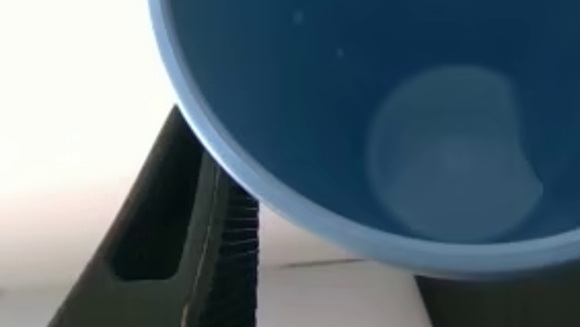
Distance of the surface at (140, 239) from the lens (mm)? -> Approximately 91 mm.
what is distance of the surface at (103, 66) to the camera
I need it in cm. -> Roughly 57.2 cm from the viewpoint.
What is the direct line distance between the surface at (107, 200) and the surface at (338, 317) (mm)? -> My estimate is 275 mm.
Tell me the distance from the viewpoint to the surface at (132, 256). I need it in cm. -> Roughly 8.9 cm.
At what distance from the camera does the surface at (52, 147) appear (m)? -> Roughly 0.635 m from the viewpoint.
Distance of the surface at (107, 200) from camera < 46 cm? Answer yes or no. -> No
